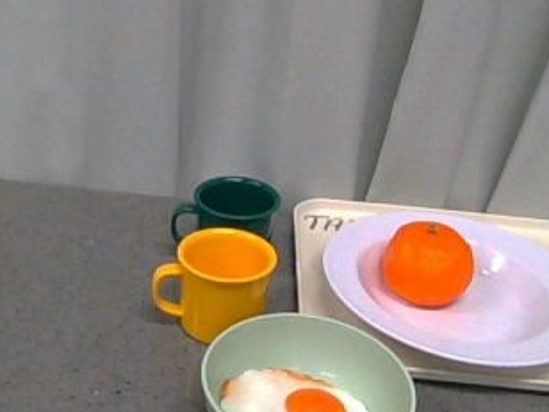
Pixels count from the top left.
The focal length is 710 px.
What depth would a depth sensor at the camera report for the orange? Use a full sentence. Looking through the camera, the orange is about 0.576 m away.
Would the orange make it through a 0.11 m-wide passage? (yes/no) Yes.
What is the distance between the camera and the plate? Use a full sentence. The camera depth at the plate is 0.608 m.
